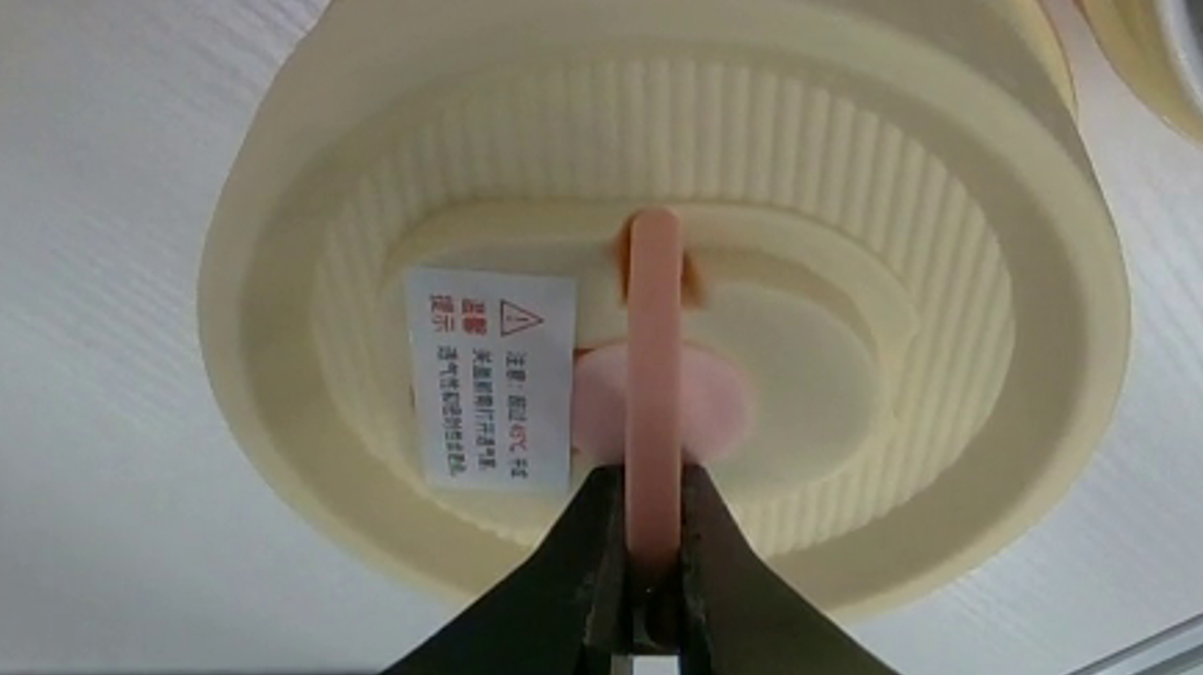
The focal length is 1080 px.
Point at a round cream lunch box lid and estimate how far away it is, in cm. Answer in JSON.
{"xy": [789, 65], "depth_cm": 11.0}
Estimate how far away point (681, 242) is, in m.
0.127
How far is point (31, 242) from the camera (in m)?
0.207
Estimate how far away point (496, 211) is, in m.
0.124
